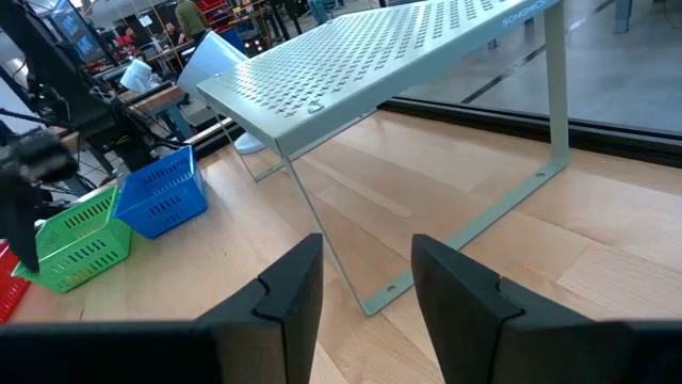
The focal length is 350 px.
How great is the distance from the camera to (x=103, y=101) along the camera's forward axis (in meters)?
0.551

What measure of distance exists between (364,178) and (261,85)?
0.562 feet

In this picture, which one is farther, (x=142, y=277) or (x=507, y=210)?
(x=142, y=277)

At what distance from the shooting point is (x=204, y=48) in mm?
511

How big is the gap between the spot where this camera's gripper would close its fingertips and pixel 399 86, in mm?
120

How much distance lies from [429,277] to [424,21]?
242mm

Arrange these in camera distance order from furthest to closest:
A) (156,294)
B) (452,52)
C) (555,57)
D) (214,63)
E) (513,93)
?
(513,93)
(214,63)
(156,294)
(555,57)
(452,52)

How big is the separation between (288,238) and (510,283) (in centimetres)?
31.1

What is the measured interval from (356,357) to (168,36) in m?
5.033

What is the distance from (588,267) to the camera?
0.739 feet

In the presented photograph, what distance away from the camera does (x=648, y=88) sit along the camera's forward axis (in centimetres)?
175.4

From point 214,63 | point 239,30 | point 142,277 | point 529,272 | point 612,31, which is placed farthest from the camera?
point 239,30

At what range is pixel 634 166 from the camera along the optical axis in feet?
0.920

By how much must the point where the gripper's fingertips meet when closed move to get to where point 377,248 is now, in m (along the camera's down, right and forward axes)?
(0.033, 0.023, 0.200)

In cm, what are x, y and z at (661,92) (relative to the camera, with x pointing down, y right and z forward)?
(-47.8, 157.8, 168.7)

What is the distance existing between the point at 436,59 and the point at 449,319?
0.552ft

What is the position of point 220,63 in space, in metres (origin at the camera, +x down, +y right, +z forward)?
(-0.186, -0.177, 0.510)

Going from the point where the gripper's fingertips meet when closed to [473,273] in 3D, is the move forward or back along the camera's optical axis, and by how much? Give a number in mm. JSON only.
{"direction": "back", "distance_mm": 33}

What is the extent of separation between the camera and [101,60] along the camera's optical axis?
2.871m

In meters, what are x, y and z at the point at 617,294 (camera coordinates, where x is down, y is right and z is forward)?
(0.063, 0.166, 0.205)

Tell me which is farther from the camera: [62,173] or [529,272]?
[62,173]

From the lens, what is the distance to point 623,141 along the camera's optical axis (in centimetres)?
29.4

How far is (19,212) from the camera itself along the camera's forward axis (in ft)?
0.914

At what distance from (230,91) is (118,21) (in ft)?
15.812

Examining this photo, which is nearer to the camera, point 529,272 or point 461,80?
point 529,272

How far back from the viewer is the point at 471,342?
6.9cm

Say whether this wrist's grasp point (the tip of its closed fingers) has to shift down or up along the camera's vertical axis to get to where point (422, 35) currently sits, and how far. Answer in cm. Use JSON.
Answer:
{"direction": "up", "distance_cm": 12.5}
